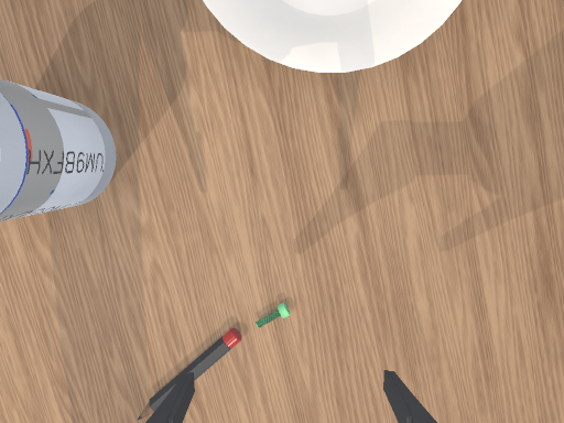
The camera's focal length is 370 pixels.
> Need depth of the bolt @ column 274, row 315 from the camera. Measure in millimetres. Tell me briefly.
The depth is 247 mm.
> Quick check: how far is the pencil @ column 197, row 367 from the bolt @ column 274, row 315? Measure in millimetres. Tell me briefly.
They're about 62 mm apart.
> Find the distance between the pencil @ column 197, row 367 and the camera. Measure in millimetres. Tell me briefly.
Around 248 mm.
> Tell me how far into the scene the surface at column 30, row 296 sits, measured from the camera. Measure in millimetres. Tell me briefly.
Looks like 253 mm.
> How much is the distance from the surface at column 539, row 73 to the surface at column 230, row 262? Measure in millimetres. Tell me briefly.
Straight line: 231 mm.
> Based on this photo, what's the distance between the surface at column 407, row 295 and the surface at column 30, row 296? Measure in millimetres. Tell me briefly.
Looks like 256 mm.
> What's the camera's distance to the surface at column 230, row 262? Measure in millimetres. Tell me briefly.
Around 249 mm.
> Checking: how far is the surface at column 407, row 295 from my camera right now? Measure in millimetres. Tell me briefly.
252 mm from the camera.
